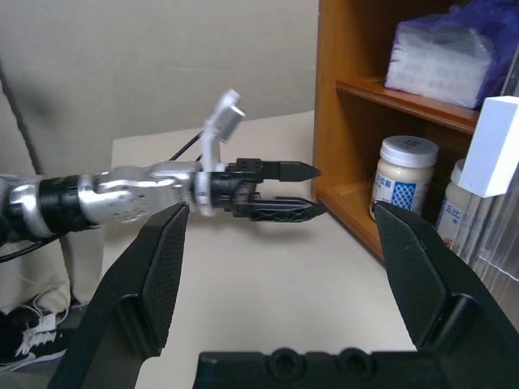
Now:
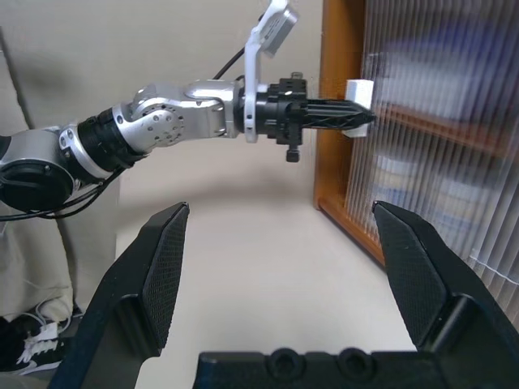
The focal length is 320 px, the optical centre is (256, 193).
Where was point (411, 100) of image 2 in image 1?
[420, 86]
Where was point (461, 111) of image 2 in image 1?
[475, 98]
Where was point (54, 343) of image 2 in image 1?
[53, 334]
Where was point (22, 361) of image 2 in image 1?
[20, 353]
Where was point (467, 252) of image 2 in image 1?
[479, 250]
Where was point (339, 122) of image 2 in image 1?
moved
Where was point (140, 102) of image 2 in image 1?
moved
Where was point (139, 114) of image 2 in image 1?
moved
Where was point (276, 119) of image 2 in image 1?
moved
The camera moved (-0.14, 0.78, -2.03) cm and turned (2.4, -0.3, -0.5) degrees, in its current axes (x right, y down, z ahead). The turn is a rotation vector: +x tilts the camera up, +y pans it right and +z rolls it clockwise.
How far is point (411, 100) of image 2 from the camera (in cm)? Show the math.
Match in image 1: (420, 86)
Lens distortion: small
With the camera's turn undone = (420, 86) rotated by (-2.4, 0.3, 0.5) degrees = (421, 102)
Parallax in x = 421 - 411 = 10 px
Pixels from centre = 421 - 256 = 165 px
Depth = (focal length × move right - pixels from centre × move ahead) / parallax = (320 × (-0.14) - 165 × (-2.03)) / 10 = (-44.8 - (-334.95)) / 10 = 290.15 / 10 = 29.0 cm
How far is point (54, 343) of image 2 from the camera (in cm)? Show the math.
Match in image 1: (53, 334)
Lens distortion: small
With the camera's turn undone = (53, 334) rotated by (-2.4, 0.3, 0.5) degrees = (50, 348)
Parallax in y = 348 - 343 = 5 px, too small to triangulate
Depth by eye ≈ 100.9 cm
